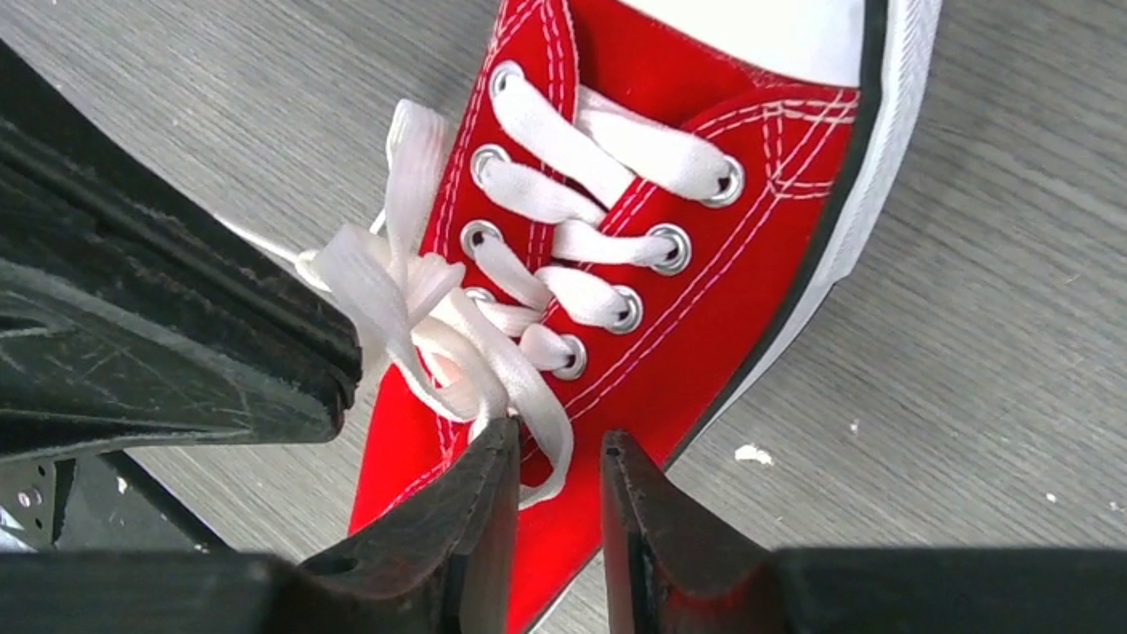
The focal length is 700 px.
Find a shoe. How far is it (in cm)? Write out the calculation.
Pixel: (630, 225)
Edge pixels: (470, 97), (774, 358)
Span in pixels = √((774 − 470)² + (358 − 97)²) = 401 px
True span ≈ 8.5 cm
Depth = focal length × true span / span in pixels = 700 × 8.5 / 401 = 14.8 cm
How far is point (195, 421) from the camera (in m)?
0.098
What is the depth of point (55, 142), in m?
0.078
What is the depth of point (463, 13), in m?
0.184
